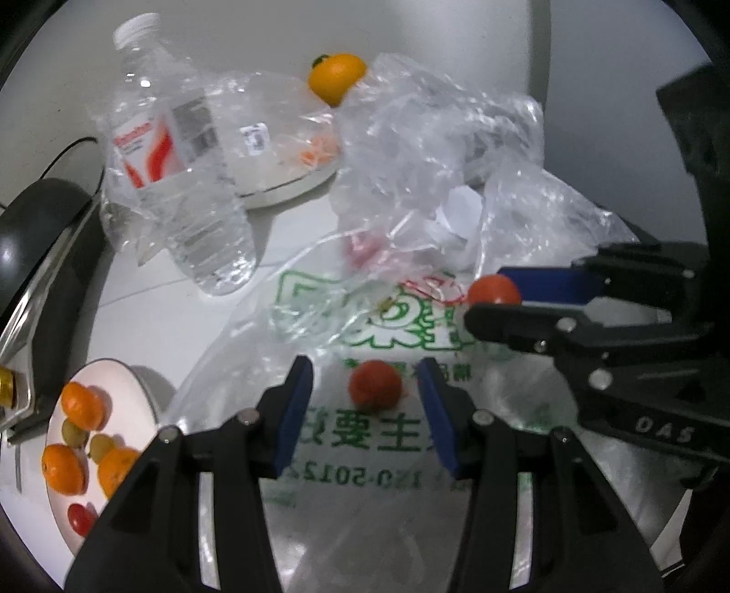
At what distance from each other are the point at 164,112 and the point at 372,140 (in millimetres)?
126

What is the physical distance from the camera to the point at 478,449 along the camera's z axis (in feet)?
0.22

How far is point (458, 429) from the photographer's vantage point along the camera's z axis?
0.07m

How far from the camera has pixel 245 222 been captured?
201 mm

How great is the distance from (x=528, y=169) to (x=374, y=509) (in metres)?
0.22

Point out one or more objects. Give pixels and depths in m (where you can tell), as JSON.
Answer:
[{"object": "clear water bottle", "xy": [182, 169]}, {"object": "printed plastic bag", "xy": [365, 438], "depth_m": 0.133}, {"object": "white plate", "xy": [132, 401]}, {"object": "red tomato", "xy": [375, 383], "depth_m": 0.131}, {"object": "white bowl", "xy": [283, 182], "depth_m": 0.245}]

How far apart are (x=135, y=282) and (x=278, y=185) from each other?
19.7 cm

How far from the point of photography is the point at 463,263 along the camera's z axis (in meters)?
0.15

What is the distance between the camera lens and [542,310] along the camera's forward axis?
0.09 metres

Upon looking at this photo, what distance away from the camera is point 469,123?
0.430ft

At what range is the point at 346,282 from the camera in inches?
6.62

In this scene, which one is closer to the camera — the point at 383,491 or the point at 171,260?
the point at 383,491

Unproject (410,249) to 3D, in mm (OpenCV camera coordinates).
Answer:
(26, -25, 150)

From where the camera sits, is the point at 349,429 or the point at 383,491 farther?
the point at 349,429

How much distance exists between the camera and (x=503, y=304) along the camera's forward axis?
10.6 centimetres

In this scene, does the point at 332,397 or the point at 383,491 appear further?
the point at 332,397

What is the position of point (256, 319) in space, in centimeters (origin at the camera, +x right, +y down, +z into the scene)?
(-5.9, 1.4, 14.7)

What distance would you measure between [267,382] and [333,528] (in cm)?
8.7
